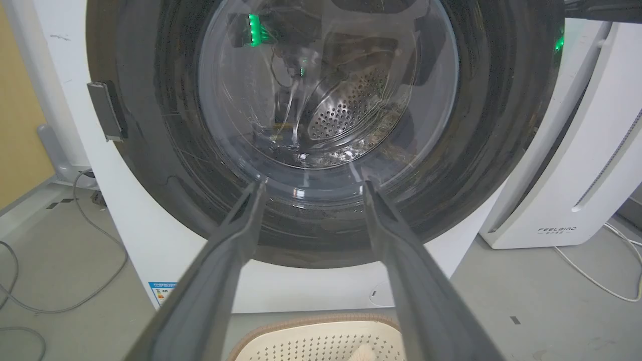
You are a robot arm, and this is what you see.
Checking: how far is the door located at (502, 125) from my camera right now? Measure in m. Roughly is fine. 0.29 m from the camera.
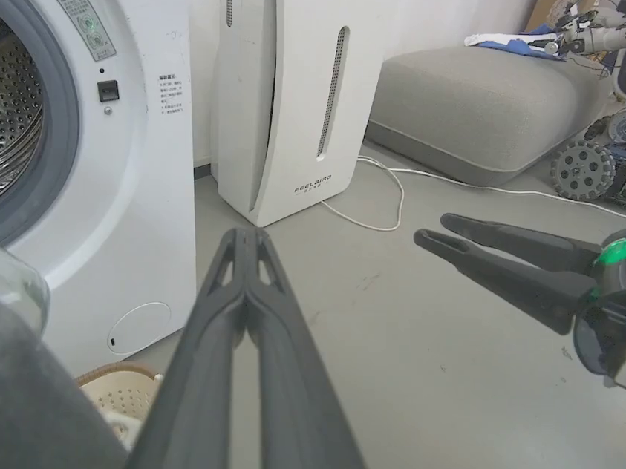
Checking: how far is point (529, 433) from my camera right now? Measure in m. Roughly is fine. 0.68 m from the camera.
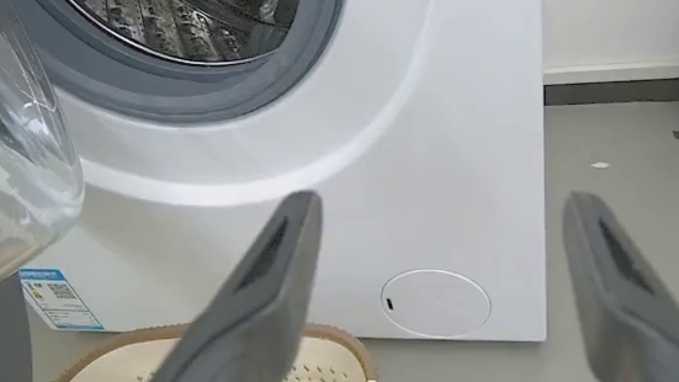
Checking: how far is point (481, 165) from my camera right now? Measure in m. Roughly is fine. 0.49 m from the camera.
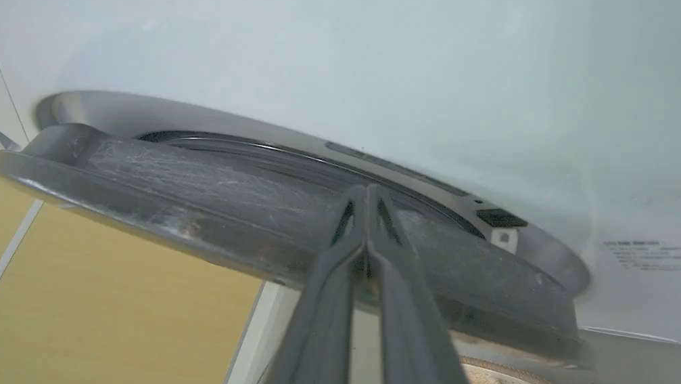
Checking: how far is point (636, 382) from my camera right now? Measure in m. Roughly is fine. 0.45 m from the camera.
